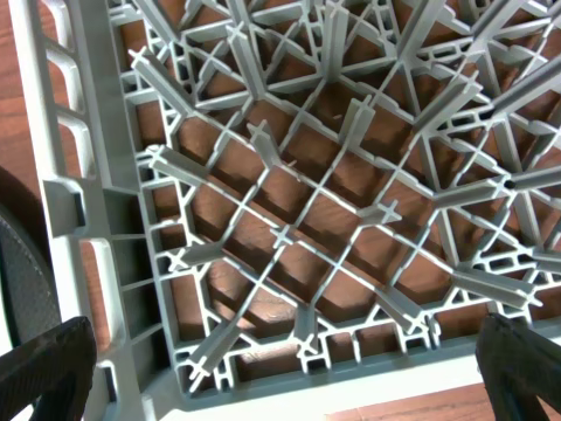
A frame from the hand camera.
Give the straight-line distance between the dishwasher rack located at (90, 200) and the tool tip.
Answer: Distance is 16.5 cm.
